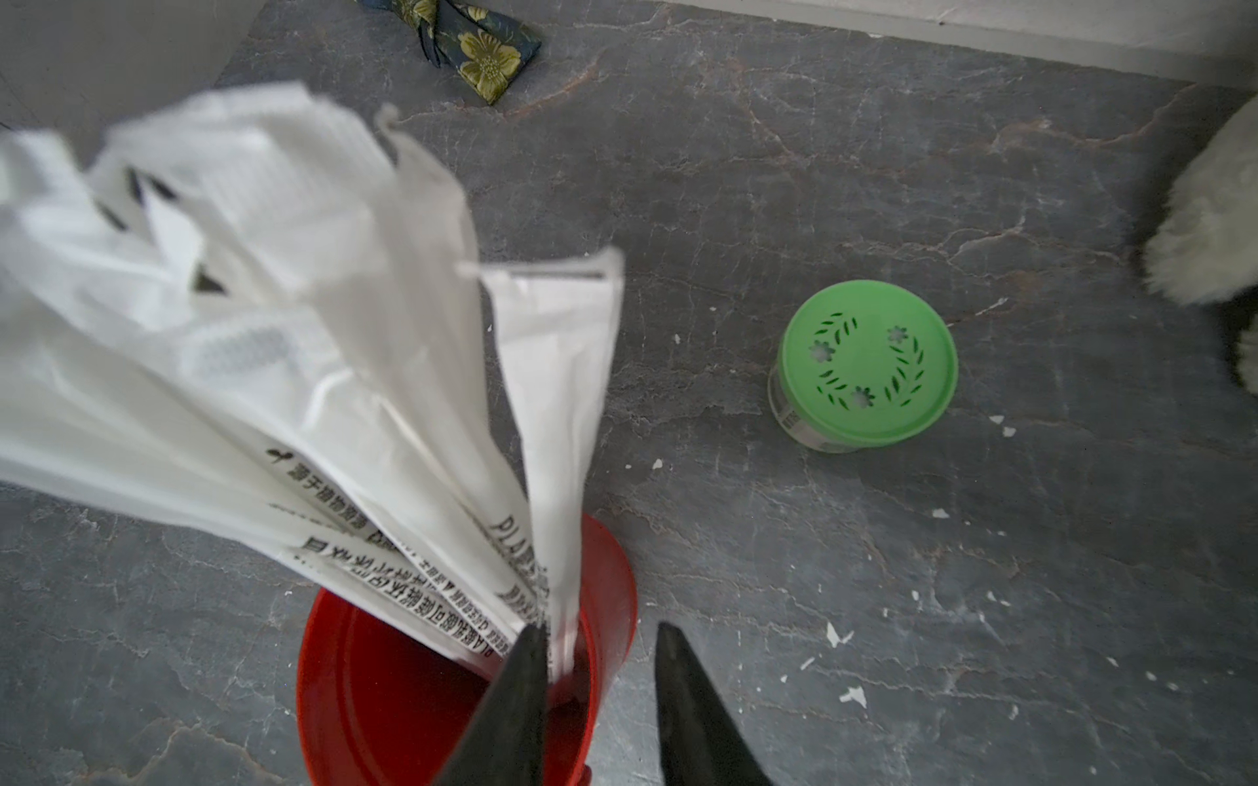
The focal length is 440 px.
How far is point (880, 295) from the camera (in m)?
0.190
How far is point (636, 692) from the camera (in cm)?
21.6
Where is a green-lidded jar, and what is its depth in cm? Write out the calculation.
Location: (862, 378)
Edges: (848, 282), (873, 447)
Span in pixels = √((873 − 848)² + (447 − 282)²) = 167 px
Physical span ≈ 6.7 cm
Depth = focal length × physical span / span in pixels = 440 × 6.7 / 167 = 17.7 cm
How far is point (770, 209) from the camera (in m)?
0.262
